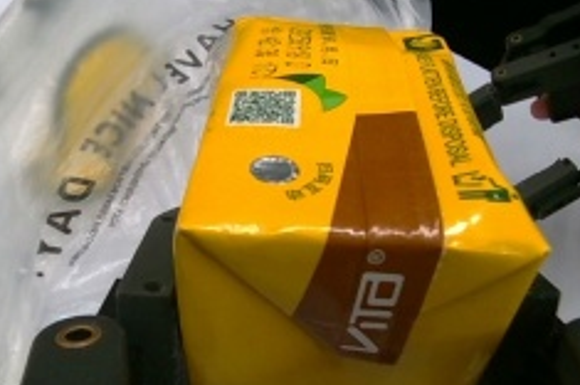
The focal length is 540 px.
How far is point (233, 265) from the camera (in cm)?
6.5
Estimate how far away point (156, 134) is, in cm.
28.4
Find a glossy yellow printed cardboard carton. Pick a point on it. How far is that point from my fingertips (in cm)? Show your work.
Where the fingertips would meet: pixel (304, 249), depth ≈ 11.2 cm
Glossy yellow printed cardboard carton: pixel (359, 245), depth ≈ 6.3 cm
Ahead = object depth - fingertip depth = 6.3 - 11.2 = -4.9 cm
Right of the fingertips ≈ 0.2 cm
Down from the fingertips ≈ -0.1 cm
Distance = √(ahead² + right² + down²) = √((-4.9)² + 0.2² + (-0.1)²) = 4.9 cm
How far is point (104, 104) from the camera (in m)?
0.27
